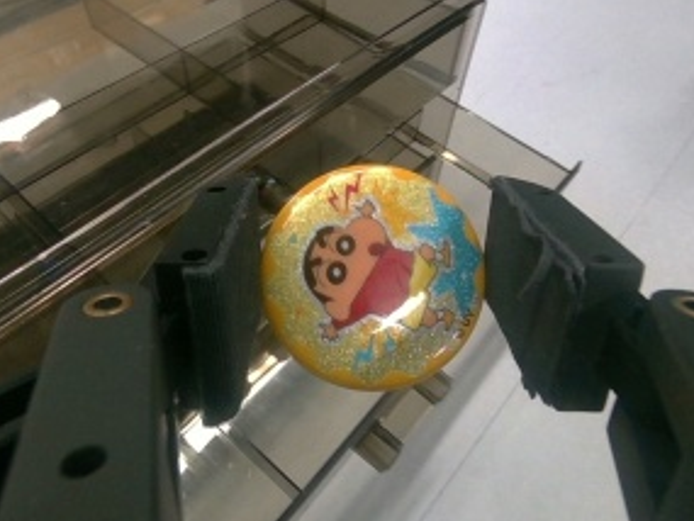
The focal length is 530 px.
Along the viewing direction, how far away is the pulled-out drawer located at (x=485, y=159)?
Answer:
21.8cm or so.
How far is the spot at (x=437, y=135) to the pulled-out drawer located at (x=485, y=159)?
Answer:
I get 2.3cm.
How far is the badge located at (x=376, y=273) from where the picture was taken?
Answer:
About 9.2cm from the camera.
The spot at (x=439, y=468) — depth?
Answer:
Estimated at 18.8cm.
Which sits in front relative to the camera, the spot at (x=368, y=13) or the spot at (x=174, y=193)?
Answer:
Closer: the spot at (x=174, y=193)
